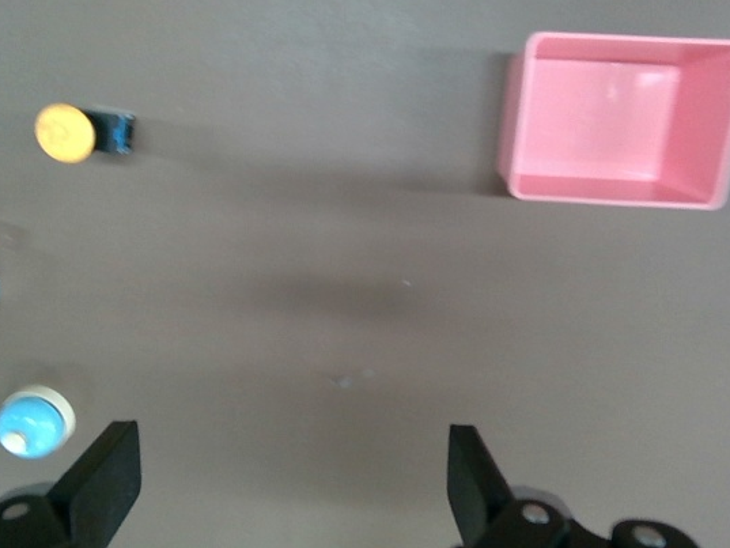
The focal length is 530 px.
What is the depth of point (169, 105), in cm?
42.4
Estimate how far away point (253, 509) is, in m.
0.521
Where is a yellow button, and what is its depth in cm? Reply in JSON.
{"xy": [63, 128], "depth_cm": 35.4}
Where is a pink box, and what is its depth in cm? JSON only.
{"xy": [631, 121], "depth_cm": 41.2}
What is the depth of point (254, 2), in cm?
40.2
